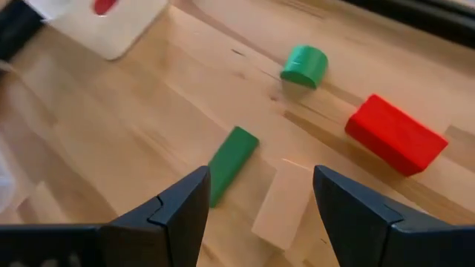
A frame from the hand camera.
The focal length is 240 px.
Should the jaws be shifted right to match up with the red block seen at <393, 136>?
yep
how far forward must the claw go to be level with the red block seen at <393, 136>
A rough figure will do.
7 cm
